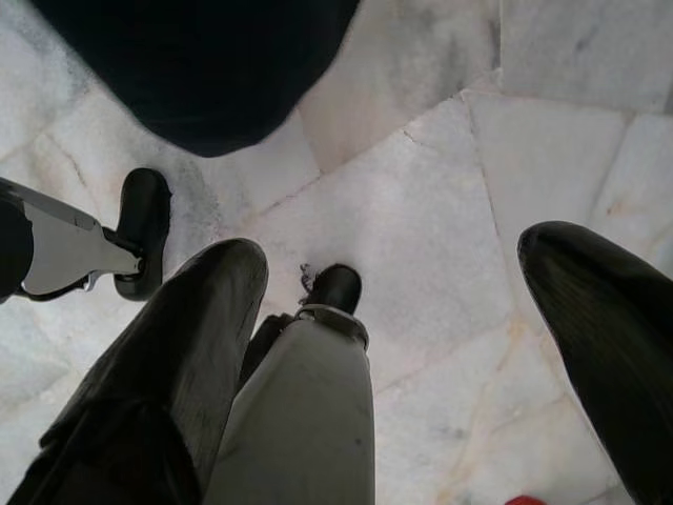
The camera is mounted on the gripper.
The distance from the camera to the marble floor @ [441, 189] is 60.4 centimeters.
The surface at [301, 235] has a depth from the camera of 61.6 centimeters.
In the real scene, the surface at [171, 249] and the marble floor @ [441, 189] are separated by 39.8 centimeters, point to point.
